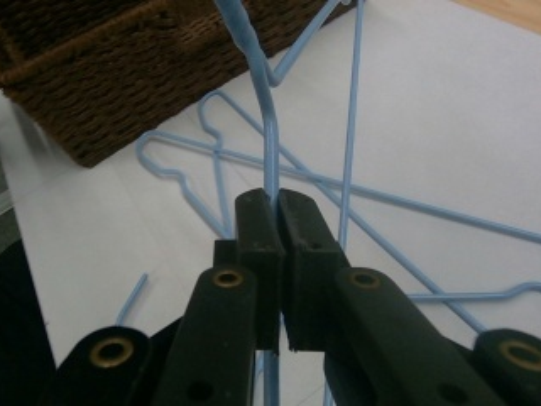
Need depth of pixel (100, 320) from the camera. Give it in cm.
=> 27
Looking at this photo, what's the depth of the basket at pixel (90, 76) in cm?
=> 30
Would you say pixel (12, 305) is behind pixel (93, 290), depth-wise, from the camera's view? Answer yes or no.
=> yes
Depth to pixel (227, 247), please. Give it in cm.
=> 9
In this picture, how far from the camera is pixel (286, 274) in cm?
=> 8
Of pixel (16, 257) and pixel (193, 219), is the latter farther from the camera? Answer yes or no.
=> no
